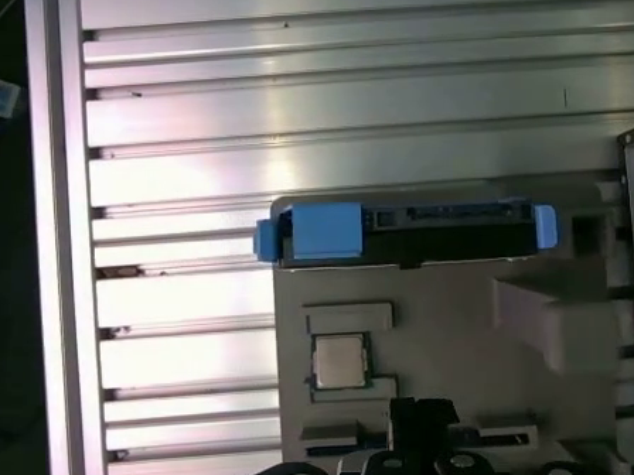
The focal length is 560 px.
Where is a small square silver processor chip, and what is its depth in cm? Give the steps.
Location: (338, 358)
Opposite edges: (338, 335), (341, 387)
Apparent size = sqrt((341 - 338)^2 + (387 - 335)^2) = 52 px
Physical size: about 3.2 cm
Distance from the camera = focal length * physical size / apparent size = 560 * 3.2 / 52 = 34.5 cm
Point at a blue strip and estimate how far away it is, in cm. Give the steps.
Location: (326, 226)
Opposite edges: (294, 232), (361, 229)
Apparent size = sqrt((361 - 294)^2 + (232 - 229)^2) = 67 px
Physical size: about 2.6 cm
Distance from the camera = focal length * physical size / apparent size = 560 * 2.6 / 67 = 21.7 cm
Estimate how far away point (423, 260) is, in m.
0.219
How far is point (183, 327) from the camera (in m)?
0.370
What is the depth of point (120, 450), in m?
0.366
